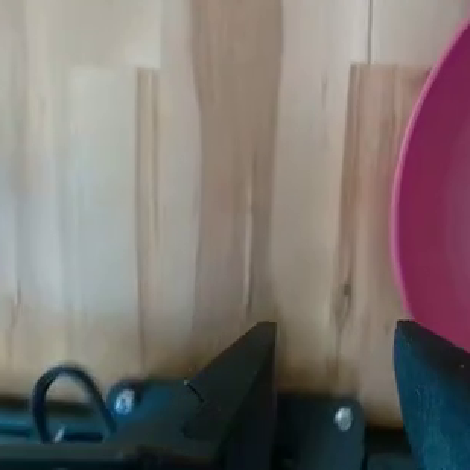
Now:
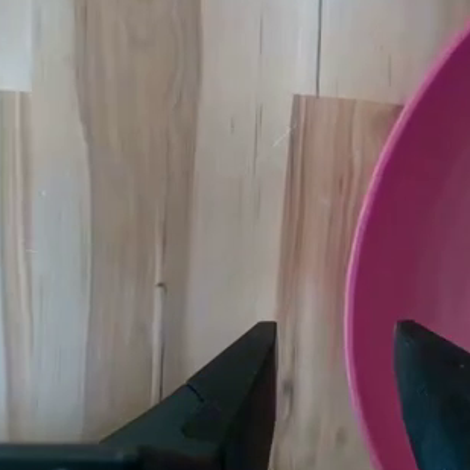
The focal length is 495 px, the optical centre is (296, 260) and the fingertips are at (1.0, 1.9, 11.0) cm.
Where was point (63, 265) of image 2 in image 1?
[180, 197]
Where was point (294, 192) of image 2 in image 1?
[351, 137]
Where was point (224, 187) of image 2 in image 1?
[299, 135]
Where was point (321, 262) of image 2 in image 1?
[373, 190]
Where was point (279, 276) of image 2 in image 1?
[340, 203]
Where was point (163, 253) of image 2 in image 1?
[253, 186]
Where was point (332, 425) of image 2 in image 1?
[381, 319]
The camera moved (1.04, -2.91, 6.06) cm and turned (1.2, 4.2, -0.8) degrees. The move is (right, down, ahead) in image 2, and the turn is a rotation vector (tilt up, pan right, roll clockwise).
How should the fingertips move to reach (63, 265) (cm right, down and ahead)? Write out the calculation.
Same point in image 1: (180, 197)
Lens distortion: small
With the camera's turn undone = (180, 197) rotated by (-1.2, -4.2, 0.8) degrees = (142, 204)
Shift in x = 142 - 63 = 79 px
Pixels from centre = 142 - 296 = -154 px
Depth = (focal length * move right - pixels from centre * move ahead) / shift = (495 * 1.04 - (-154) * 6.06) / 79 = (514.8 - (-933.24)) / 79 = 1448.04 / 79 = 18.3 cm
Right of the camera = (x - centre x) * depth / focal length = (63 - 296) * 18.3 / 495 = -8.6 cm
Down from the camera = (y - centre y) * depth / focal length = (265 - 260) * 18.3 / 495 = 0.2 cm
From the fingertips = (right, down, depth) - fingertips = (-8.6, 0.2, 18.3) - (1.0, 1.9, 11.0) = (-9.6, -1.7, 7.3) cm
Is that point where the fingertips would close? no
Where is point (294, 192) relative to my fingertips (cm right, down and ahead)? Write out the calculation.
Same point in image 1: (351, 137)
Lens distortion: small
With the camera's turn undone = (351, 137) rotated by (-1.2, -4.2, 0.8) degrees = (316, 149)
Shift in y = 149 - 192 = -43 px
Pixels from centre = 149 - 260 = -111 px
Depth = (focal length * move down - pixels from centre * move ahead) / shift = (495 * (-2.91) - (-111) * 6.06) / (-43) = (-1440.45 - (-672.66)) / (-43) = -767.79 / (-43) = 17.9 cm
Right of the camera = (x - centre x) * depth / focal length = (294 - 296) * 17.9 / 495 = -0.1 cm
Down from the camera = (y - centre y) * depth / focal length = (192 - 260) * 17.9 / 495 = -2.5 cm
From the fingertips = (right, down, depth) - fingertips = (-0.1, -2.5, 17.9) - (1.0, 1.9, 11.0) = (-1.1, -4.4, 6.9) cm
Is that point where the fingertips would close? no
